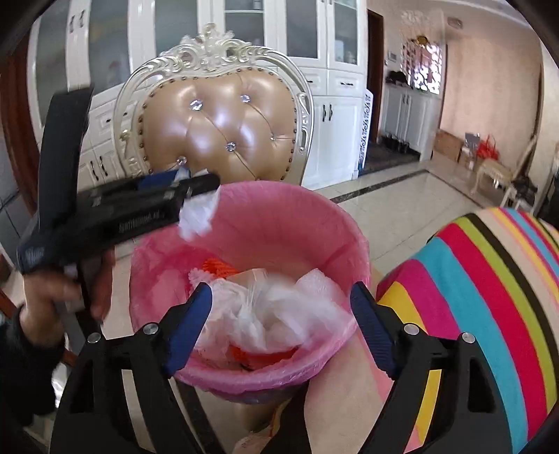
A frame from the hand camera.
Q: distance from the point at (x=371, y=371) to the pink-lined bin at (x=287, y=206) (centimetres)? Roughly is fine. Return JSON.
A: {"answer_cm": 22}
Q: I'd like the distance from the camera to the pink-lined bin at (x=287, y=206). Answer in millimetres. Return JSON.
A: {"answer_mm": 281}
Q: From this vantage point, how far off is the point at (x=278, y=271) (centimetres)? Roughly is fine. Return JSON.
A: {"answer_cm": 32}
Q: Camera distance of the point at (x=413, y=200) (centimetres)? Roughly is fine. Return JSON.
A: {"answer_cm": 171}
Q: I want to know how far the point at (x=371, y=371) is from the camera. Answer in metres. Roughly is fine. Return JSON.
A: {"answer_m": 0.14}
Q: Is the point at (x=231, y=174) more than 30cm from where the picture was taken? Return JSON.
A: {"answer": true}
